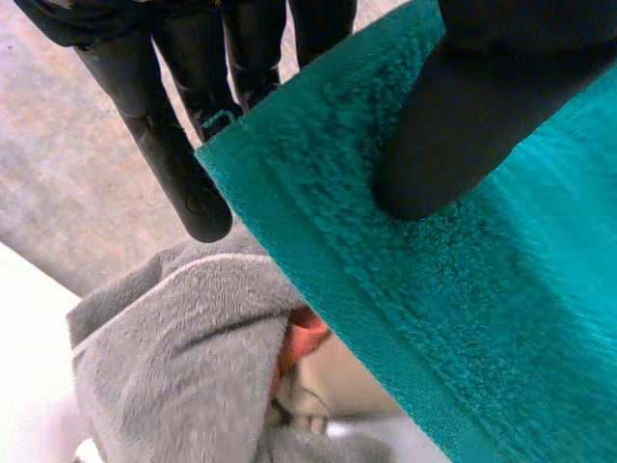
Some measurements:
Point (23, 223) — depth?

59.4 centimetres

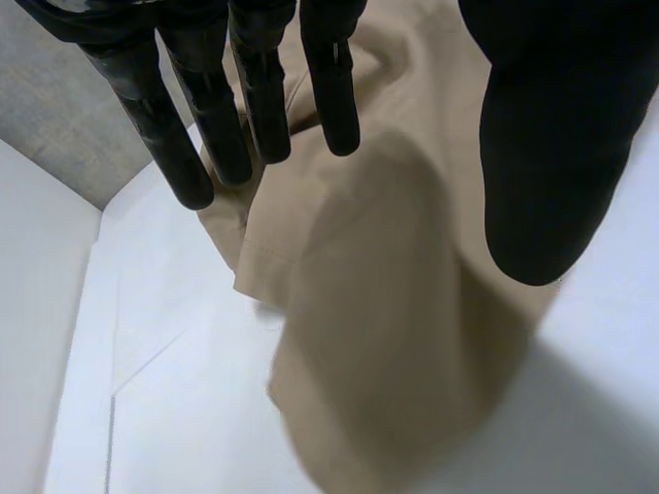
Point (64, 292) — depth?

54.4 centimetres

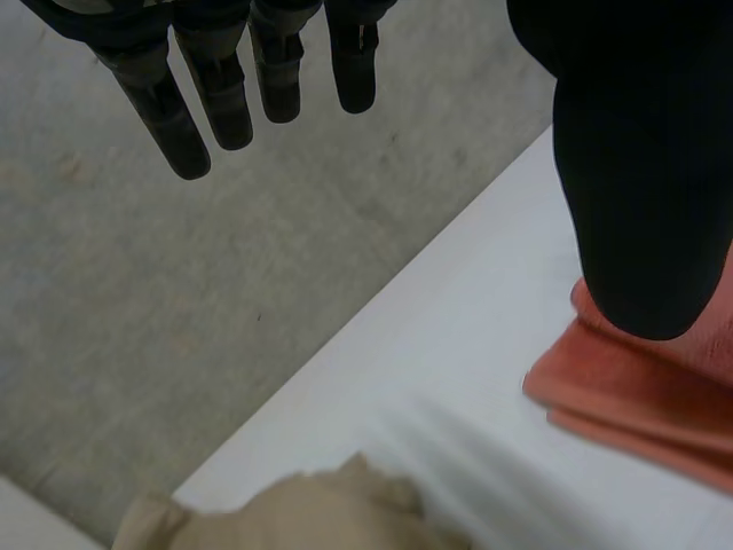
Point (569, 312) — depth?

35.9 centimetres

